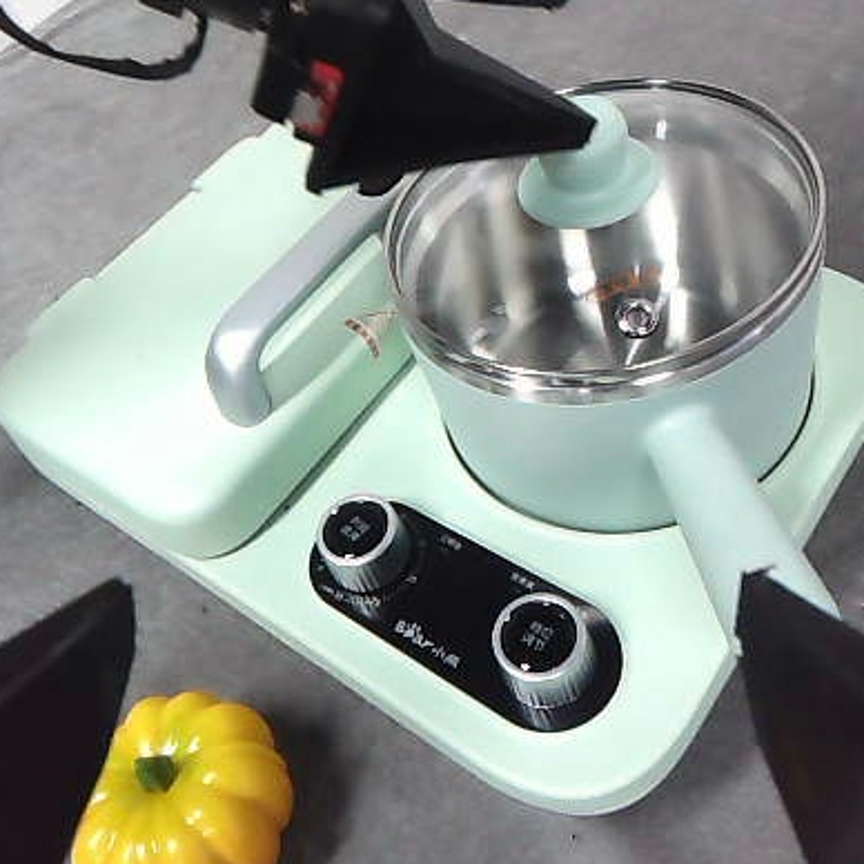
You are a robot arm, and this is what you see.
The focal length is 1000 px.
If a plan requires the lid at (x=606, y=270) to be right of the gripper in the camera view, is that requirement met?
yes
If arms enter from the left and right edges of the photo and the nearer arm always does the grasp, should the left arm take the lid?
no
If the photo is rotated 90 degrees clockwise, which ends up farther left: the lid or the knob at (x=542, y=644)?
the knob
